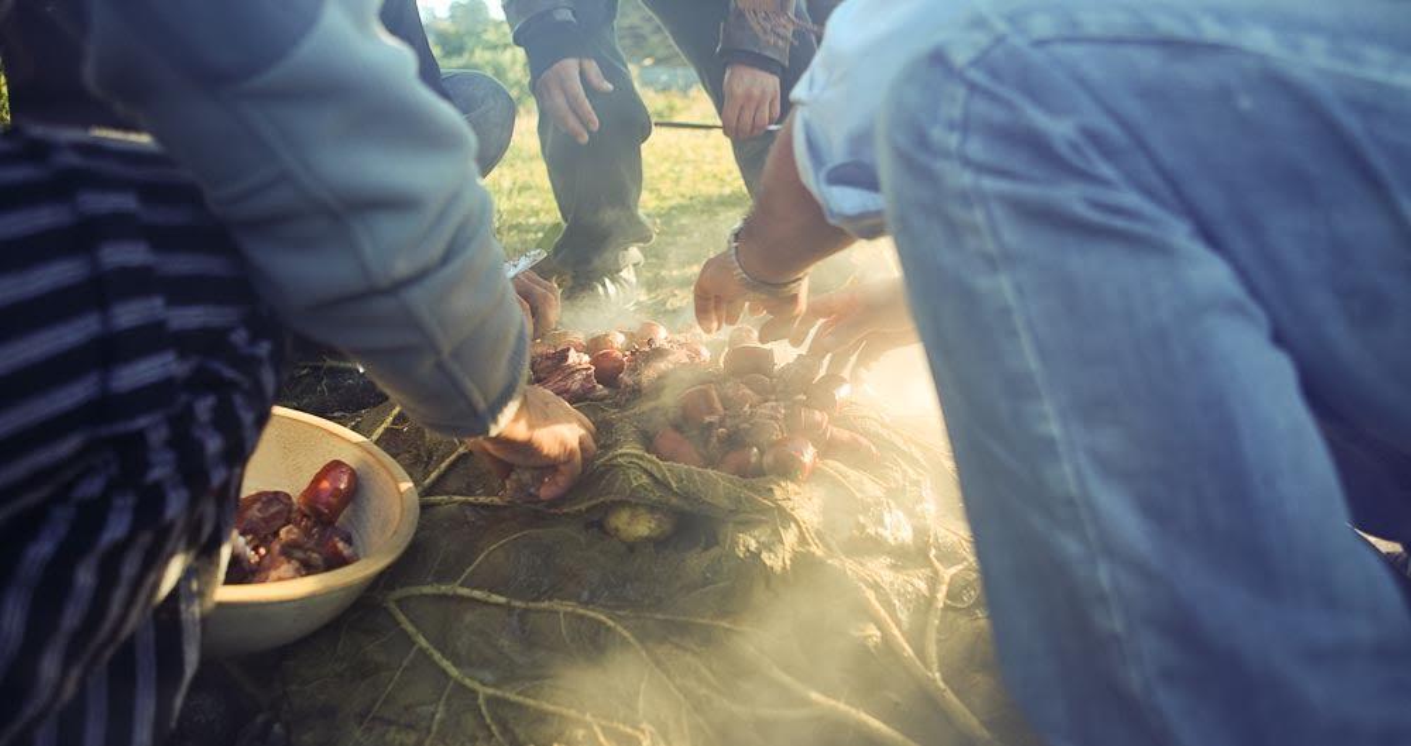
[request] How far back from the lens is the wooden bowl @ [364, 519]? (Unit: metres) Digits only.
[reply] 0.969
[request] Give the depth of the point at [273, 62] relative to the camera. (Unit: metres) Digits only.
[reply] 0.537
[request] From the camera, how far is the point at [1260, 144]? (Unit: metres) Digits only.
[reply] 0.533
[request] How far into the scene is the point at [1322, 295], counting from the camera? (Unit: metres) Digits only.
[reply] 0.543
[request] How far away from the viewer does the point at [1291, 433] sit? (Unit: metres) Digits only.
[reply] 0.526
[request] Estimate the distance that separates the wooden bowl @ [364, 519] and the point at [1291, 433]. (Unit: metres) Digits only.
[reply] 0.821
